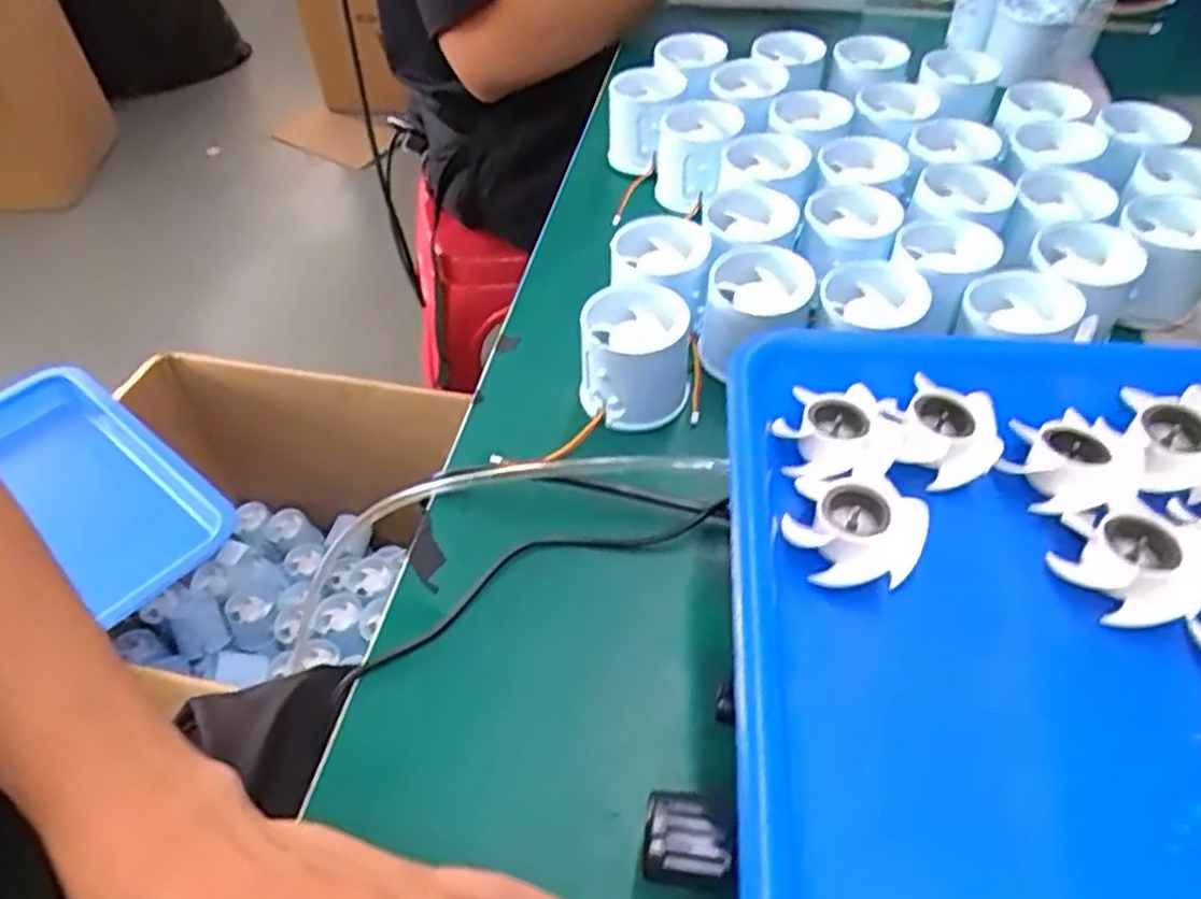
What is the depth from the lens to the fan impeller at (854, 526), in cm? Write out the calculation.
Edge pixels: (780, 531), (928, 531)
Actual size parallel to the image plane ≈ 5.0 cm
Apparent size = 928 − 780 = 148 px
Focal length ≈ 810 px
Distance = focal length × actual size ÷ apparent size = 810 × 5.0 ÷ 148 = 27.4 cm
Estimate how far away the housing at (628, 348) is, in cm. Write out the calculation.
Edge pixels: (635, 281), (635, 432)
Actual size parallel to the image plane ≈ 7.7 cm
Apparent size = 432 − 281 = 151 px
Distance = focal length × actual size ÷ apparent size = 810 × 7.7 ÷ 151 = 41.3 cm
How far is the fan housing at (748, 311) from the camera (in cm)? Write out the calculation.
Edge pixels: (725, 252), (724, 381)
Actual size parallel to the image plane ≈ 6.6 cm
Apparent size = √((725 − 724)² + (381 − 252)²) = 129 px
Distance = focal length × actual size ÷ apparent size = 810 × 6.6 ÷ 129 = 41.4 cm
